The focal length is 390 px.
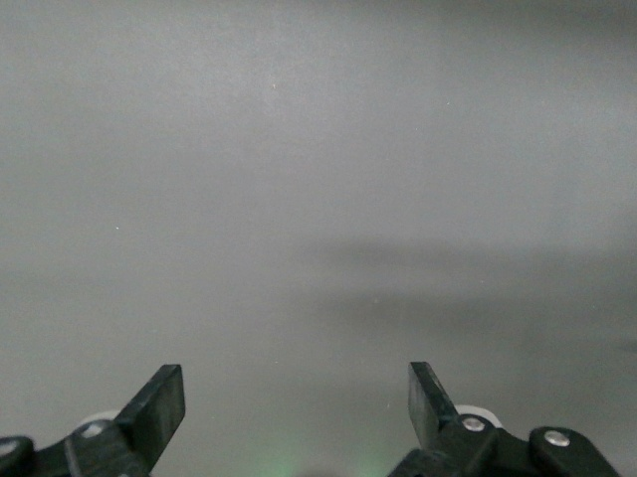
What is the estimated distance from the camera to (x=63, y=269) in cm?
57.1

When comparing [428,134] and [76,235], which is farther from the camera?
[76,235]

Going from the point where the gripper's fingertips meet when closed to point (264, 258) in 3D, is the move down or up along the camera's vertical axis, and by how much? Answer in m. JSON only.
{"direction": "up", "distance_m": 0.039}

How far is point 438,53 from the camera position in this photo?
486 mm

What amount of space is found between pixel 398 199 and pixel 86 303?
492mm

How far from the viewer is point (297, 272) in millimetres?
562

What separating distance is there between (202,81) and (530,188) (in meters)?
0.462

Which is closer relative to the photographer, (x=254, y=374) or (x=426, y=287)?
(x=426, y=287)

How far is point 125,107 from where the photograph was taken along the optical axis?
51.2 centimetres

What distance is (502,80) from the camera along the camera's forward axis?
492mm

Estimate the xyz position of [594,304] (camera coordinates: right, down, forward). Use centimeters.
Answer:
(40.3, 9.1, 56.4)

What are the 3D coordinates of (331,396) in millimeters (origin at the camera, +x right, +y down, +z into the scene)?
(16, 244, 612)

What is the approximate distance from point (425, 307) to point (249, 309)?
0.262m

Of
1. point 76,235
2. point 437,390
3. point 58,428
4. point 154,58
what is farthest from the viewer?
point 58,428

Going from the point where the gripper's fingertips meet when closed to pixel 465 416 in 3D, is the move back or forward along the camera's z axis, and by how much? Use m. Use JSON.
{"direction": "back", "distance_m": 0.054}

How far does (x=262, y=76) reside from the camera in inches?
19.57

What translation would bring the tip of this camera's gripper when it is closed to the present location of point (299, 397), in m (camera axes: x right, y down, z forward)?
(-0.026, 0.184, 0.449)

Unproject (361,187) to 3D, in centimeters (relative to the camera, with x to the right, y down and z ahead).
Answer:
(5.5, -7.6, 53.0)

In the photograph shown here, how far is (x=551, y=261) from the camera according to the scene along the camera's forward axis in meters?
0.549

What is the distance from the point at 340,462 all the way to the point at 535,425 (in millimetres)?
323

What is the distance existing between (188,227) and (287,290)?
16.8cm

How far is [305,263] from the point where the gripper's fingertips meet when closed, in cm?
39.6

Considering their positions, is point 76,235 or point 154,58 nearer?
point 154,58

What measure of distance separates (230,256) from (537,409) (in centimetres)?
53.9

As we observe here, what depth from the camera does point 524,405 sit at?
608 mm

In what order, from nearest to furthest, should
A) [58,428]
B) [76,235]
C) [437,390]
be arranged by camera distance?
[437,390]
[76,235]
[58,428]

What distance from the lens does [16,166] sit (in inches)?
21.05
